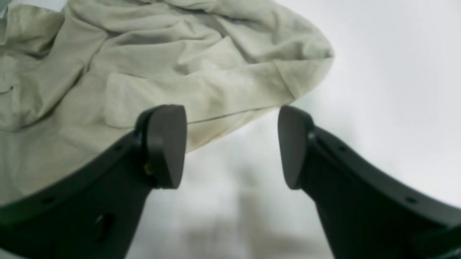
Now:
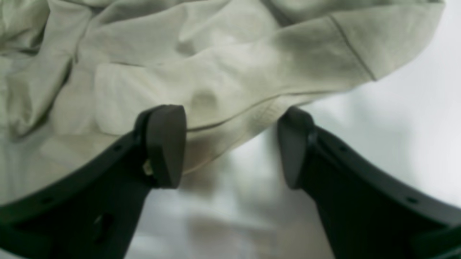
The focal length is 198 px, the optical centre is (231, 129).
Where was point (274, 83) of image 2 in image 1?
[237, 94]
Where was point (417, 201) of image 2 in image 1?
on the gripper
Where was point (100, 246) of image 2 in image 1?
on the gripper
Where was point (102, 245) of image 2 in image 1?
on the gripper
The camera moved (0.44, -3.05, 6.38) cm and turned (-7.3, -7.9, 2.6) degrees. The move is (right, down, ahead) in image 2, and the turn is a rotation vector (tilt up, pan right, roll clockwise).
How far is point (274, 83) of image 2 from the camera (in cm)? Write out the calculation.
In image 1: (237, 94)
Lens distortion: small
Without the rotation = (237, 94) rotated by (7.3, 7.9, -2.6) degrees = (263, 66)
Parallax in y = 66 - 83 = -17 px
Pixels from centre = 66 - 129 = -63 px
Depth = (focal length · move down - pixels from centre · move ahead) / parallax = (198 · (-3.05) - (-63) · 6.38) / (-17) = (-603.9 - (-401.94)) / (-17) = -201.96 / (-17) = 11.9 cm
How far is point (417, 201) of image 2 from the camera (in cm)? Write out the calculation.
In image 1: it moves with the camera, so can't triangulate
Estimated depth ≈ 5.0 cm
